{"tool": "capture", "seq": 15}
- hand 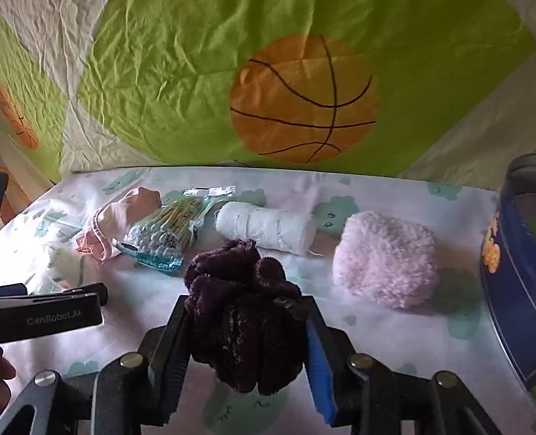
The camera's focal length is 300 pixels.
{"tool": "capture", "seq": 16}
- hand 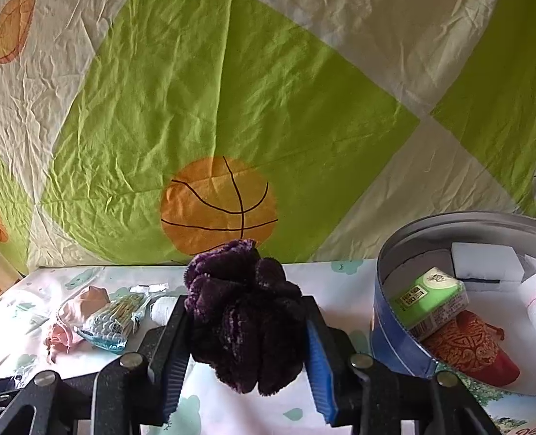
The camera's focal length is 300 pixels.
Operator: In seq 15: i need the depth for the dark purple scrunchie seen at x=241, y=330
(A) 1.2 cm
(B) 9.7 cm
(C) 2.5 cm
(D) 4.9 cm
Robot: (B)
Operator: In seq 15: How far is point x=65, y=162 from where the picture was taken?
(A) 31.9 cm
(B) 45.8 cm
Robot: (B)
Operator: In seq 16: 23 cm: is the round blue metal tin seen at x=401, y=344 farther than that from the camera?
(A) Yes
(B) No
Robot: (B)
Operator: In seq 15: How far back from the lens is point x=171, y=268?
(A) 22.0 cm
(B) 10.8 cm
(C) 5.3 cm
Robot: (A)
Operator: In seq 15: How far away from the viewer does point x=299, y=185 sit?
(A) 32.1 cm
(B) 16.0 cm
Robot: (A)
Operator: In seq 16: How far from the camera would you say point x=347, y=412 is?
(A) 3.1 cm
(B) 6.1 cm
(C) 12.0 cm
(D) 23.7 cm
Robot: (B)
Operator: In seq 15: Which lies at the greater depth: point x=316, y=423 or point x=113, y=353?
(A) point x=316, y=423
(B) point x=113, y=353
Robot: (B)
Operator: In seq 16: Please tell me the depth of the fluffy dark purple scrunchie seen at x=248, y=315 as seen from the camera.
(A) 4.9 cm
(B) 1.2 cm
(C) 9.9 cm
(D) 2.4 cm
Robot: (C)
